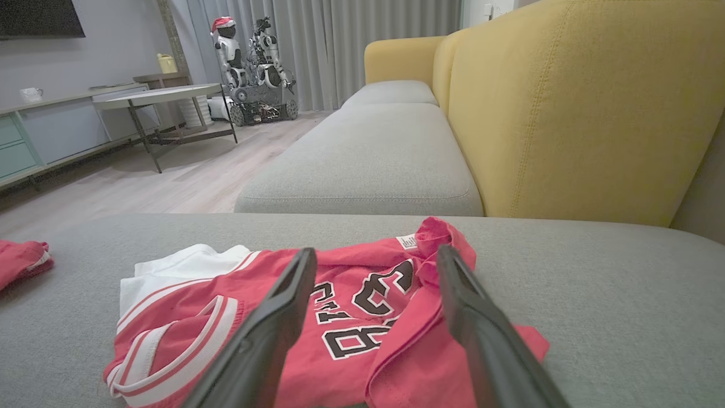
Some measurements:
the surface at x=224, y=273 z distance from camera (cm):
32.9
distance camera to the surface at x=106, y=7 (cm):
255.6
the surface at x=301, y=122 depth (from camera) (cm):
317.8
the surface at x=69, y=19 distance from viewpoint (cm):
221.9
